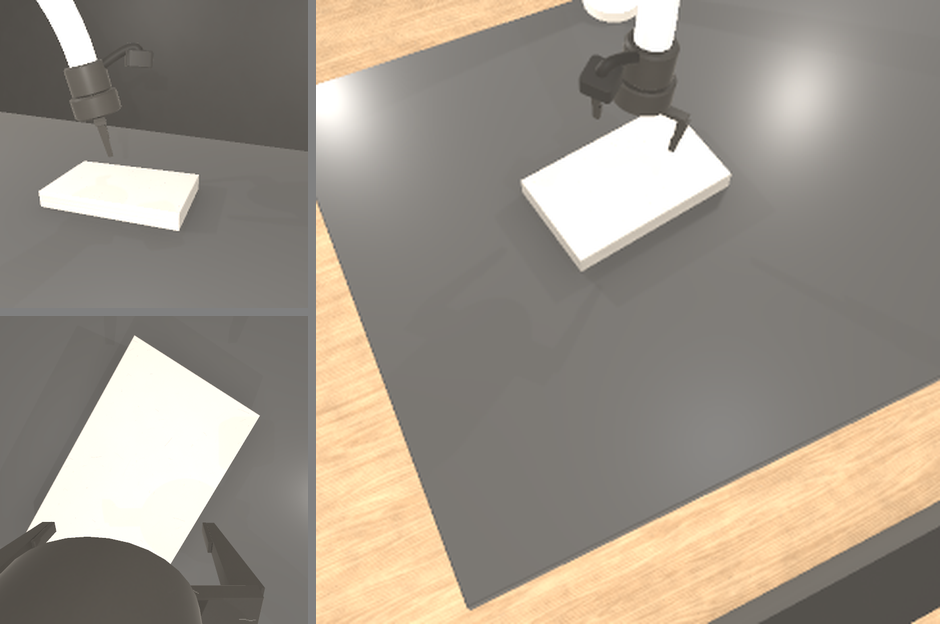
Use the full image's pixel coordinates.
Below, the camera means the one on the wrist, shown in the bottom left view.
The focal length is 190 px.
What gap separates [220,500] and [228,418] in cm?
9.1

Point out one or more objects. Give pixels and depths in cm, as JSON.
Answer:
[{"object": "box", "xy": [147, 456], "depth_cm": 18.2}]

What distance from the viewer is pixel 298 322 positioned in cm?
19.2

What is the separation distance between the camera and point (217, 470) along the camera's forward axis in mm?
181

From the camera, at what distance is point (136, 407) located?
7.03 inches

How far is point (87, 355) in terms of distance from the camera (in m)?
0.204

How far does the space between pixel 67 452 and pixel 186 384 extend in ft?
0.467

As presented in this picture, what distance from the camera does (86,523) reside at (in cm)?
19.0

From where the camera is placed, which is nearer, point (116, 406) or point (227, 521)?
point (116, 406)

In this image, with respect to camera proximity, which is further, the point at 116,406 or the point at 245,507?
the point at 245,507

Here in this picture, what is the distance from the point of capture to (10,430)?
0.213m

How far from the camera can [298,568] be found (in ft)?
0.709

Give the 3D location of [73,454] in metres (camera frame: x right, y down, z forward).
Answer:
(-0.074, -0.015, 0.185)

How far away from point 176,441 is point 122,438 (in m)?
0.051

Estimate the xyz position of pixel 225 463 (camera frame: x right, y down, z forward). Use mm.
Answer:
(70, -6, 180)

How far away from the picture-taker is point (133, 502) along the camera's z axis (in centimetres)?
18.7

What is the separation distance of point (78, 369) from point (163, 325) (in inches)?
3.91
